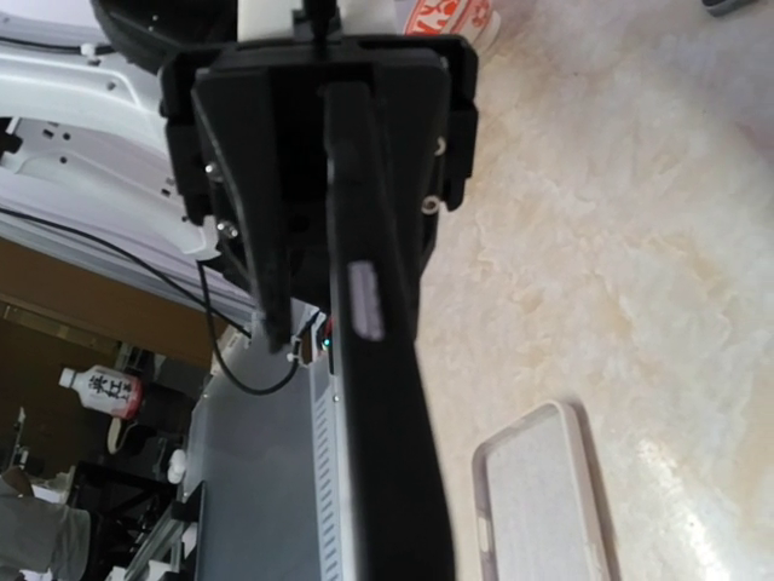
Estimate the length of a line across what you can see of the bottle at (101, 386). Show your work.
Real size ≈ 7.3 cm
Edge pixels: (94, 410), (107, 368)
Apparent size = √((107 - 94)² + (410 - 368)²) = 44 px
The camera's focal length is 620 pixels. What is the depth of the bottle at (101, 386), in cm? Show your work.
Distance from the camera = focal length × real size / apparent size = 620 × 7.3 / 44 = 102.9 cm
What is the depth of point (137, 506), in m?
3.375
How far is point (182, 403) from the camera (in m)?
1.039
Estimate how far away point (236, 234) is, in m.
0.188
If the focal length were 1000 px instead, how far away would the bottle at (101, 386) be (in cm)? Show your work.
Distance from the camera = focal length × real size / apparent size = 1000 × 7.3 / 44 = 165.9 cm
